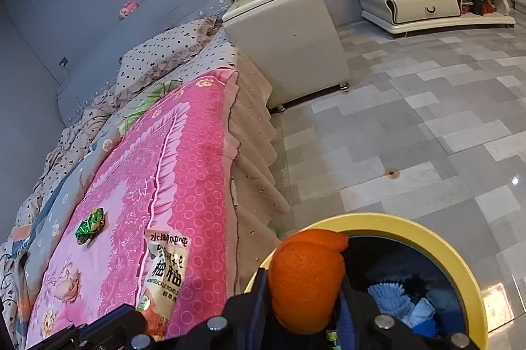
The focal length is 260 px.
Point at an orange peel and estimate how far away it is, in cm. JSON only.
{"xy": [305, 282], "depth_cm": 10.4}
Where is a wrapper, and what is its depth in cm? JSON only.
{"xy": [165, 261], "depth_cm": 17.4}
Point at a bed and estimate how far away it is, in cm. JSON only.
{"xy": [153, 178], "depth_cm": 40.4}
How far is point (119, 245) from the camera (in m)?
0.355
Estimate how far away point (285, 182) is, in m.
1.003
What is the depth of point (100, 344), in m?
0.106
